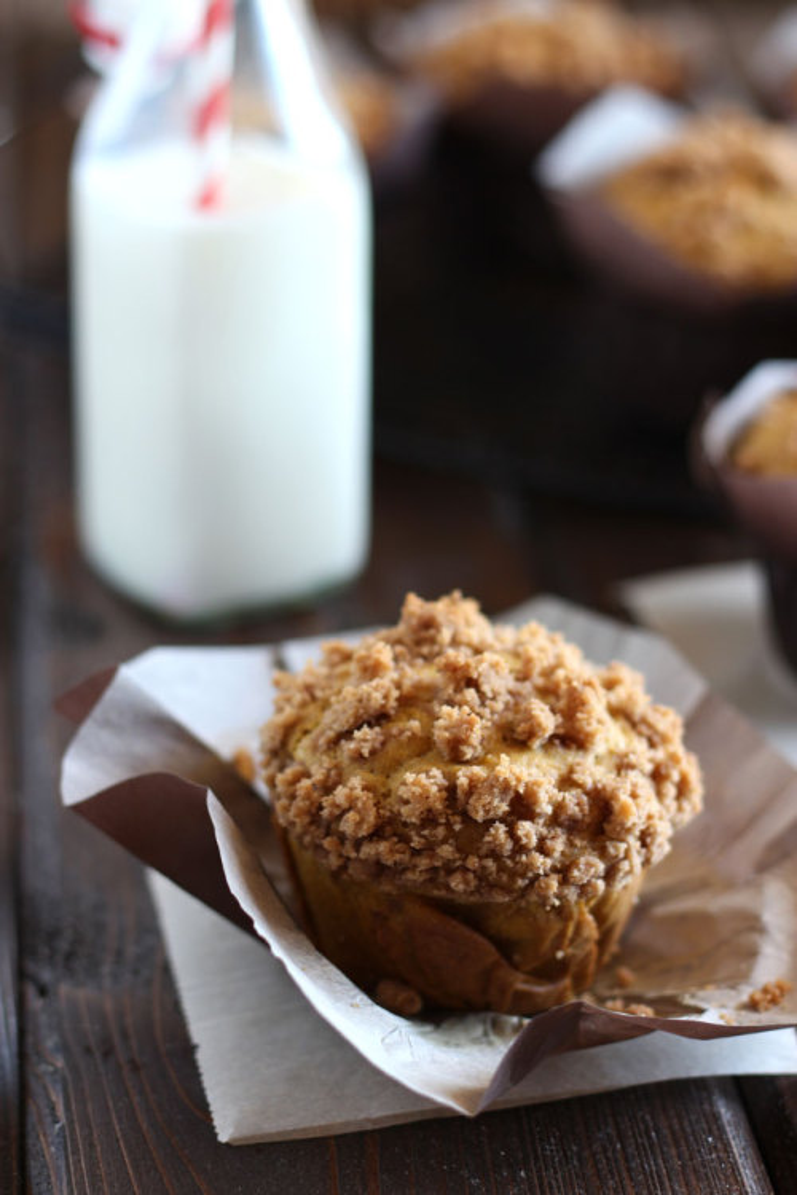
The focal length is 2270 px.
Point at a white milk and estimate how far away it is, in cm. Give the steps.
Position in the image: (220, 376)
Endpoints: (225, 611), (235, 142)
Size in pixels = sqrt((235 - 225)^2 + (611 - 142)^2) = 469 px
True size: about 10.8 cm
Distance = focal length * true size / size in pixels = 2270 * 10.8 / 469 = 52.3 cm
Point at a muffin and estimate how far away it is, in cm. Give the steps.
Position in the image: (472, 807)
Endpoints: (265, 727), (644, 870)
Size in pixels = sqrt((644 - 265)^2 + (870 - 727)^2) = 405 px
True size: about 7.0 cm
Distance = focal length * true size / size in pixels = 2270 * 7.0 / 405 = 39.2 cm
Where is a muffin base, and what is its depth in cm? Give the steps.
Position in the image: (459, 940)
Endpoints: (306, 921), (603, 959)
Size in pixels = sqrt((603 - 306)^2 + (959 - 921)^2) = 299 px
True size: about 5.2 cm
Distance = focal length * true size / size in pixels = 2270 * 5.2 / 299 = 39.5 cm
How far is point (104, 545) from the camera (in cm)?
55.7
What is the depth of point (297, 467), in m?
0.54
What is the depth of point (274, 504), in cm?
54.1
